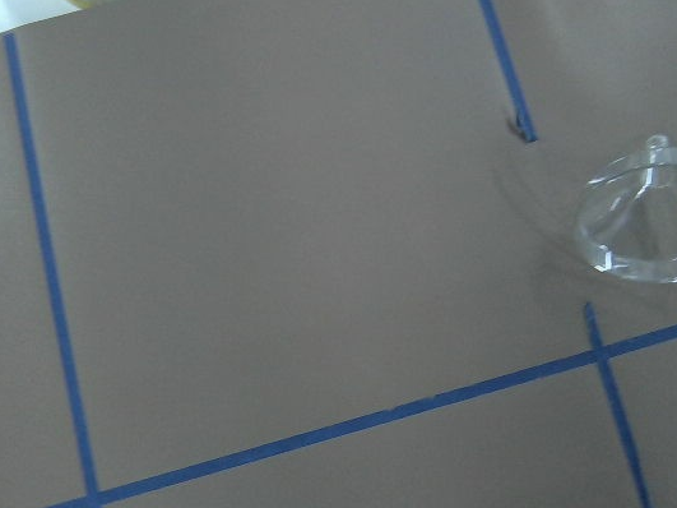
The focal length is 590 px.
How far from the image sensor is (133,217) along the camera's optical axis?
48.2cm

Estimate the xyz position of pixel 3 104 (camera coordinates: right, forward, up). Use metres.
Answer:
(-0.282, 0.502, 0.126)

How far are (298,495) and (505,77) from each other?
0.371m

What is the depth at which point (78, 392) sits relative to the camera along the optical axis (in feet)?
1.509

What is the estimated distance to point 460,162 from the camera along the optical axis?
0.480 meters

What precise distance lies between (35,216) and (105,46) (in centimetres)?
15.5

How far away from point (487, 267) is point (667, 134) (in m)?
0.183

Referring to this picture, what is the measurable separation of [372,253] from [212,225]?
0.430 feet

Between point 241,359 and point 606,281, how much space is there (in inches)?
11.41

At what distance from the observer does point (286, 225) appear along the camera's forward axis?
477 millimetres

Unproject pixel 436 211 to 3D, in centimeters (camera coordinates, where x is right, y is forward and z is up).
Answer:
(7.8, 47.4, 3.4)

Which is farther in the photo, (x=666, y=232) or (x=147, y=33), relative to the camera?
(x=147, y=33)

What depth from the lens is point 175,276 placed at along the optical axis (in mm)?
473

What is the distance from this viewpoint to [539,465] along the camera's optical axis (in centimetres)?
43.9

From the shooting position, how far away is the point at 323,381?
0.455 meters

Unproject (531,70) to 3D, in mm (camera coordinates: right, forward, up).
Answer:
(159, 491, 151)

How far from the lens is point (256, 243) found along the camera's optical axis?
1.559 ft

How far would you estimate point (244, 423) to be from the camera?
45.2 centimetres

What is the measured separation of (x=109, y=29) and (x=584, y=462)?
518 millimetres

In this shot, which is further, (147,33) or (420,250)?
(147,33)
